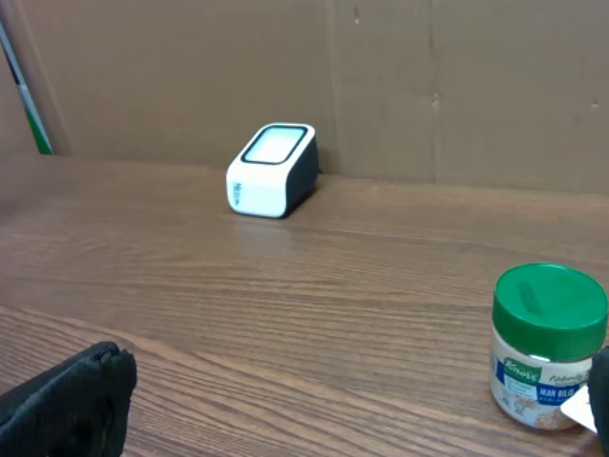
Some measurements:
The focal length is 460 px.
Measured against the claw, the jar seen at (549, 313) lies right.
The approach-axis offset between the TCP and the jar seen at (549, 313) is 0.140 meters.
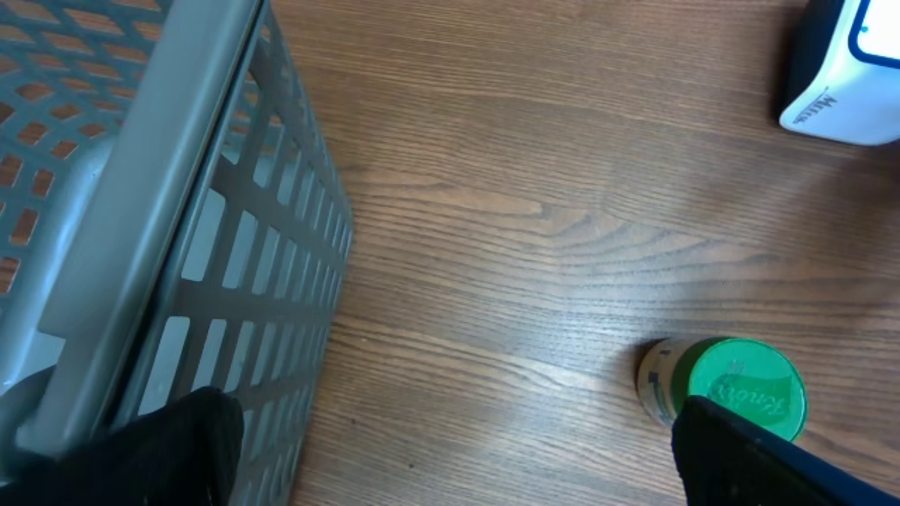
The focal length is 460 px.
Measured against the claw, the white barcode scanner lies right.
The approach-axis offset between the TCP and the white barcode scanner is 0.270 meters.
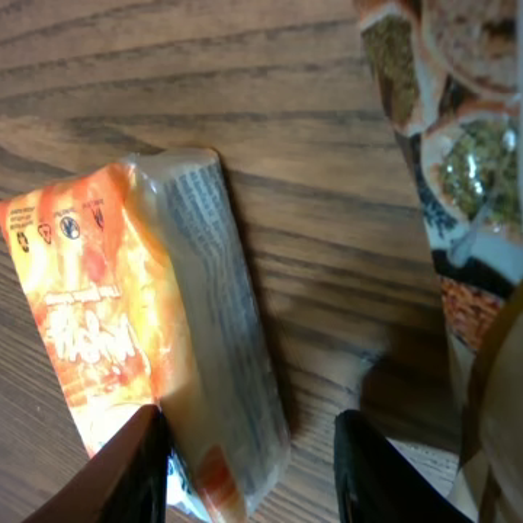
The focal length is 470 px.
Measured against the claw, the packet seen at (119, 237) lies left.
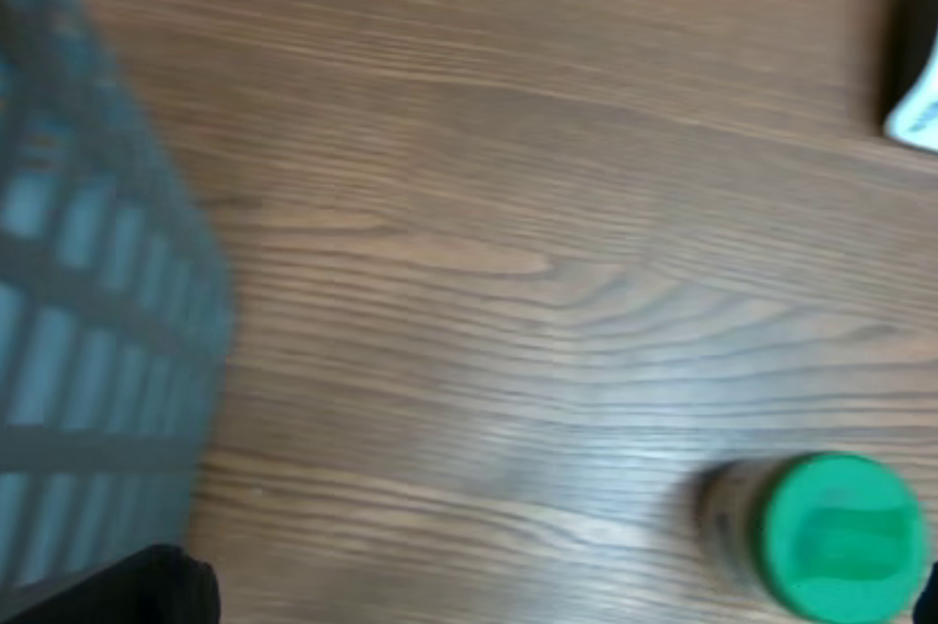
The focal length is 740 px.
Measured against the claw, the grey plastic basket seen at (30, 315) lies left.
